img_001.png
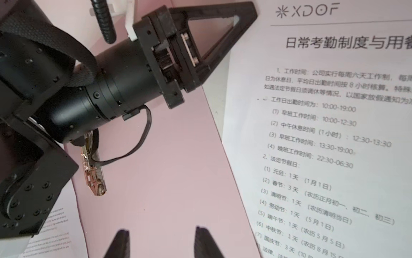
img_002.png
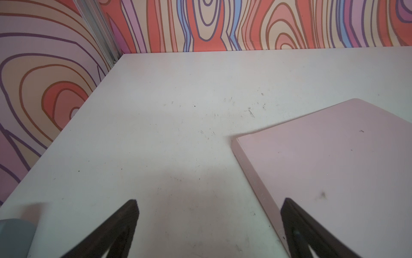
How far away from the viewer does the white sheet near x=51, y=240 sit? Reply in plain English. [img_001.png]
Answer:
Roughly 44 cm.
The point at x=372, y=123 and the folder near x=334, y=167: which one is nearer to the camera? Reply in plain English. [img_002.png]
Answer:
The folder near x=334, y=167 is in front.
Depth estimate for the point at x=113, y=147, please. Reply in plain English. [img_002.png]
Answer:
About 21 cm.
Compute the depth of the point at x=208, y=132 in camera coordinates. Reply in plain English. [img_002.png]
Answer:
I'd say 22 cm.
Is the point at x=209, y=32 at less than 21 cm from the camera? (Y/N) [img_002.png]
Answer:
N
